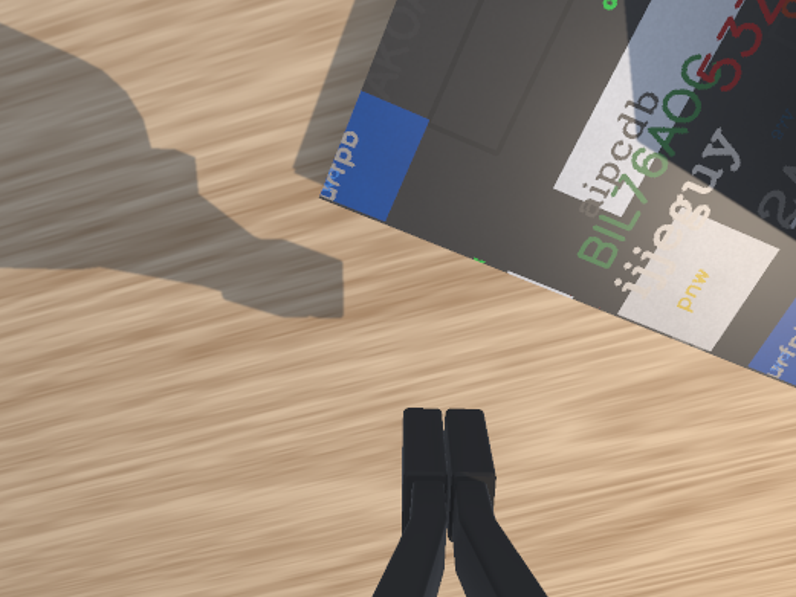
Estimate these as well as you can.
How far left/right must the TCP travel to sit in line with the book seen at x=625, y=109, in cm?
right 4.2 cm
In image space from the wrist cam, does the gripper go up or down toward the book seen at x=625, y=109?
up
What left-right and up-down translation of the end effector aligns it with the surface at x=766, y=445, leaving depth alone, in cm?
right 9.9 cm, down 3.8 cm
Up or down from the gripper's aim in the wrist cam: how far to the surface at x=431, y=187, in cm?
up 4.4 cm
